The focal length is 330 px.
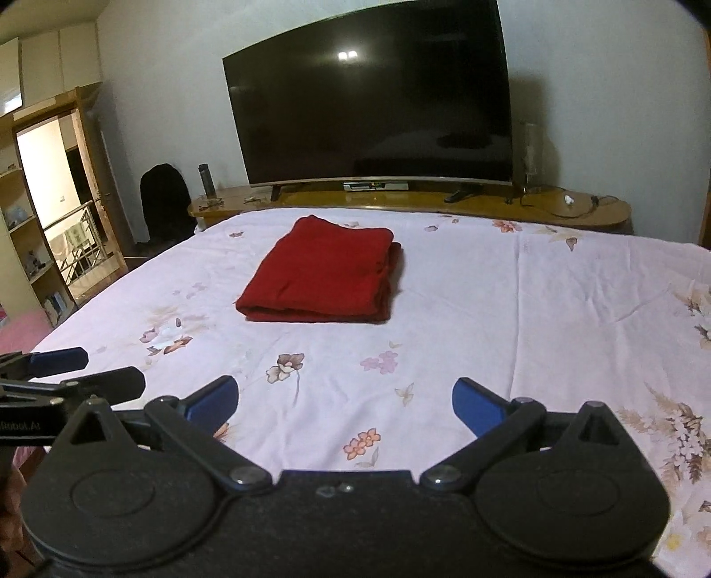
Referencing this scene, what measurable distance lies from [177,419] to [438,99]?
114.9 cm

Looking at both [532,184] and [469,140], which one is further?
[532,184]

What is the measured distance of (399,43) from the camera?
0.843 meters

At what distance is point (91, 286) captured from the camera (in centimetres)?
264.8

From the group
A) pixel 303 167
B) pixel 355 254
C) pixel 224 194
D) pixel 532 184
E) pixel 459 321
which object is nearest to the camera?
pixel 459 321

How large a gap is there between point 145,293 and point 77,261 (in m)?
3.251

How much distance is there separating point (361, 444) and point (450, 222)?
50.1cm

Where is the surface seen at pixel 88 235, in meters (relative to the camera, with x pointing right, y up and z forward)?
(-2.764, 0.716, 2.641)

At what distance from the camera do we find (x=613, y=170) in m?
0.927

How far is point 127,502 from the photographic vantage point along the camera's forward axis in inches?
1.59

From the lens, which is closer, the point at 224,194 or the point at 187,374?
the point at 187,374

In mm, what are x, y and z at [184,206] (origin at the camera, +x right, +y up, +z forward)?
(-1158, 682, 2044)

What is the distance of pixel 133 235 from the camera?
2.629m

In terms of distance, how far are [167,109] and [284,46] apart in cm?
123.6

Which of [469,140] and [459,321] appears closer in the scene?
[459,321]

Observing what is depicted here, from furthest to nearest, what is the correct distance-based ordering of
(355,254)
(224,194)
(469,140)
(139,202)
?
(139,202), (224,194), (469,140), (355,254)

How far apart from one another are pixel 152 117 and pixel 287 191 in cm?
143.3

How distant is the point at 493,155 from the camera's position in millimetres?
945

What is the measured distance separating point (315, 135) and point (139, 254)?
2103mm

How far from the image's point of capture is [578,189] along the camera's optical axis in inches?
41.38

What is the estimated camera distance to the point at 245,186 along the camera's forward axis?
176.3 cm

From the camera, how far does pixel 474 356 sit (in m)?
0.300

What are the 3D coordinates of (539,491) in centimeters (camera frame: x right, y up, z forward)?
(3.5, -3.5, 4.6)
